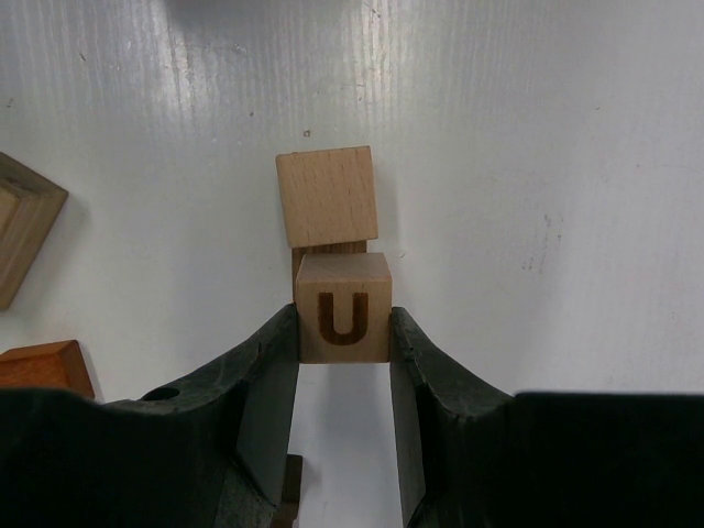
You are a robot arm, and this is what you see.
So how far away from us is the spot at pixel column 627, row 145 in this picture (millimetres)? About 184 mm.
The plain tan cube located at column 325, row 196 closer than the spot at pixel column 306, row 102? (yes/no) Yes.
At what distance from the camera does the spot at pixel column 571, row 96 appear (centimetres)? About 17.7 cm.
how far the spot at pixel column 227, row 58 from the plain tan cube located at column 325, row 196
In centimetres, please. About 7.5 cm.
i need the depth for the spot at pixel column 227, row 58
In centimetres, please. About 16.4 cm.
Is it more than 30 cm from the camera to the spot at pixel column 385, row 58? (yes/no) No.
